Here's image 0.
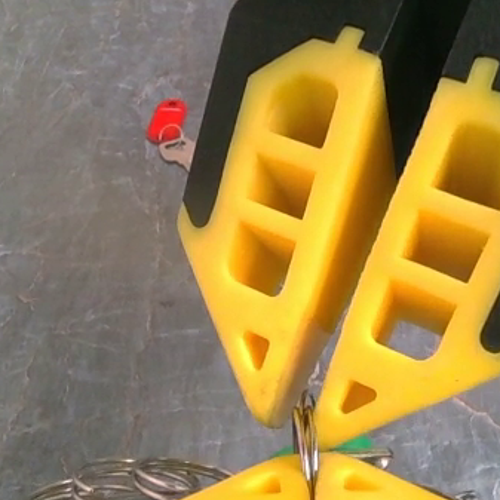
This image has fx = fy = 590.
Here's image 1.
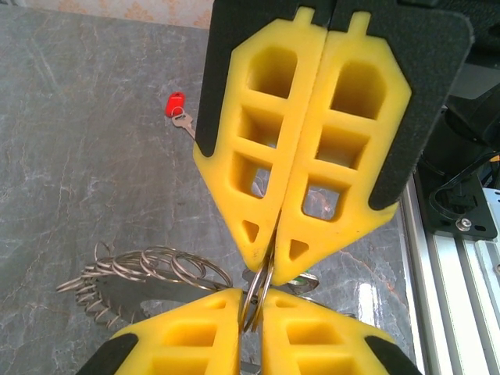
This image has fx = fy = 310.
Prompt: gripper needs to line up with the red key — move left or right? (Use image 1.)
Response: left

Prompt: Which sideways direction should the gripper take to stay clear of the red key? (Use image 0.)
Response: right

